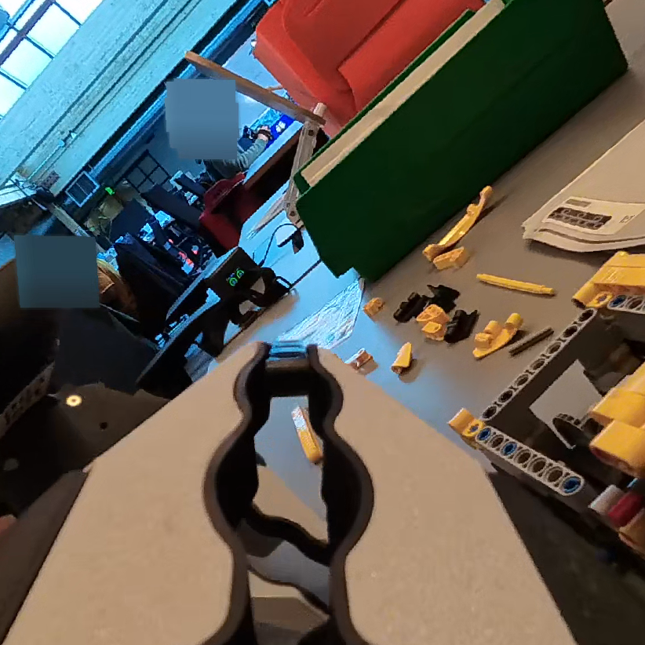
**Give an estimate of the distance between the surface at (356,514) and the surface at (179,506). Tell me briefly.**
The distance is about 3 cm.

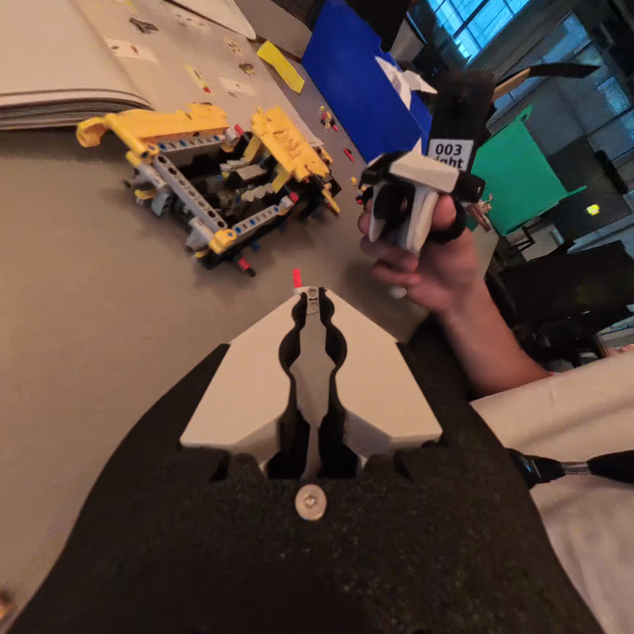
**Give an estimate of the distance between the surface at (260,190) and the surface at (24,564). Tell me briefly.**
The distance is about 23 cm.

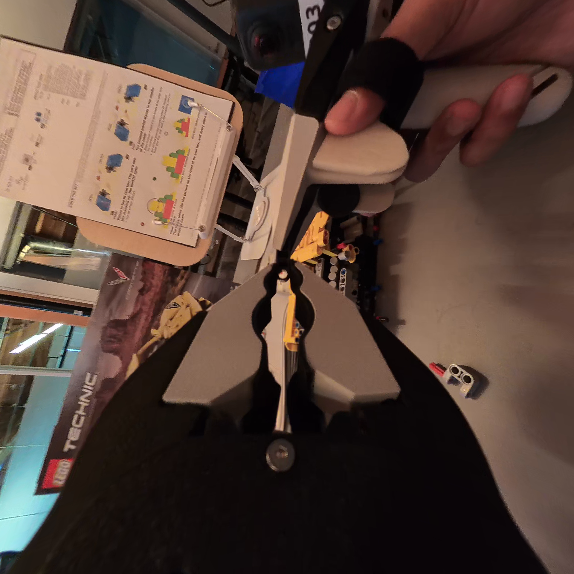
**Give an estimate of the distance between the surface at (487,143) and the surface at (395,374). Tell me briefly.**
The distance is about 14 cm.

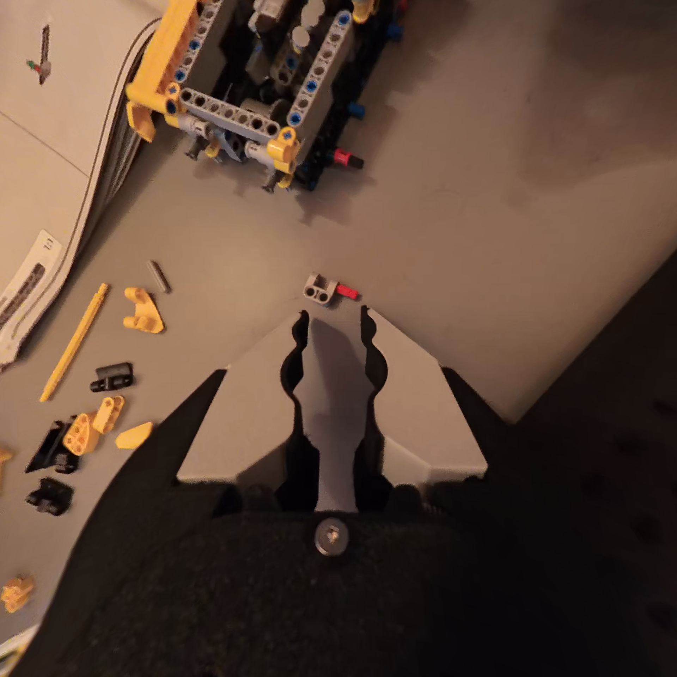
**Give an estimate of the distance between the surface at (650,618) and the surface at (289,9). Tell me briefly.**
The distance is about 30 cm.

